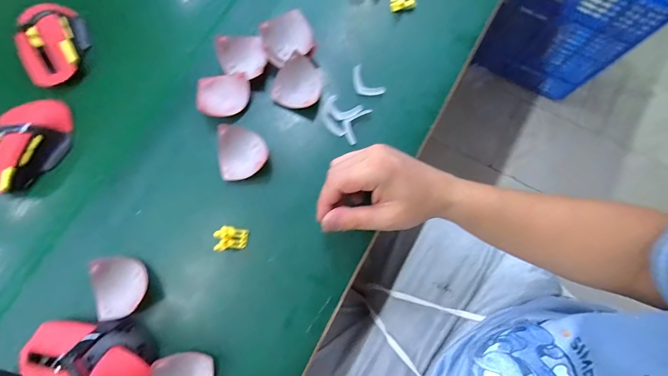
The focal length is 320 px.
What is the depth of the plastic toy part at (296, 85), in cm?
37.7
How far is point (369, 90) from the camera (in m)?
0.383
